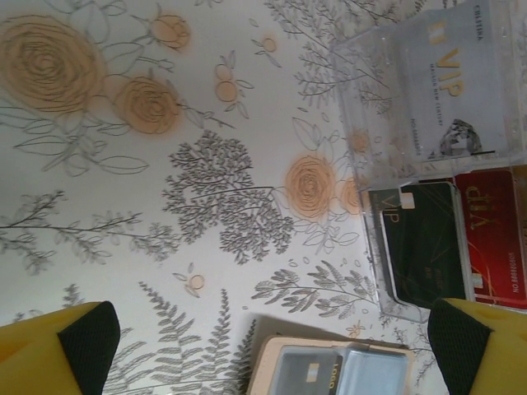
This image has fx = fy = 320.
To line up with the dark card at pixel x=422, y=230, the gripper should sidestep right.
Keeping the gripper fixed, to line up with it the red card at pixel x=487, y=192 would have to be pushed in this view to the left.
